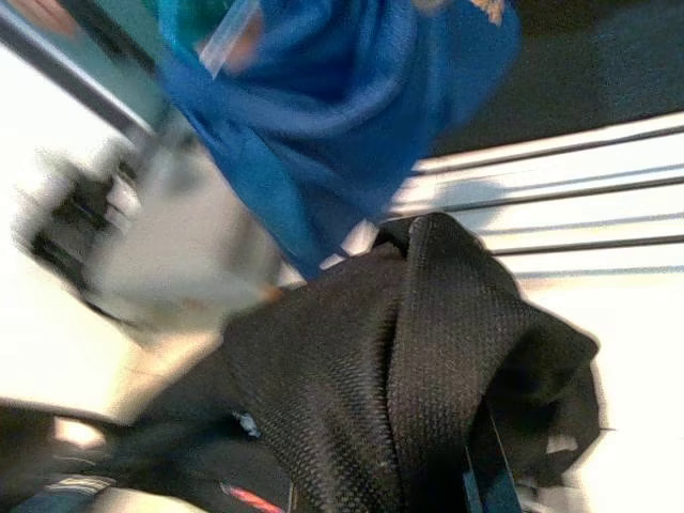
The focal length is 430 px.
**Question:** Tell me how far into the scene point column 93, row 369 sits, measured from the camera. (in m) Reply in plain English.
**Answer:** It's 1.176 meters away.

**Question:** I'd like to know the distance between point column 258, row 164 and point column 93, row 369. (in m) Reply in plain English.
**Answer:** Best guess: 1.068 meters.

**Question:** Report the depth value at point column 619, row 177. (in m) Reply in plain English.
**Answer:** Approximately 0.826 meters.

**Question:** Which is the far one, point column 639, row 295 or point column 258, row 164? Reply in plain English.
**Answer:** It would be point column 639, row 295.

**Question:** How much farther away does point column 146, row 239 sit than point column 640, row 442? (in m) Reply in plain English.
**Answer:** Point column 146, row 239 is farther by 0.269 meters.

**Question:** what is distance of point column 345, row 381 to the camera
(in m) Reply in plain English.
**Answer:** 0.066 meters or so.

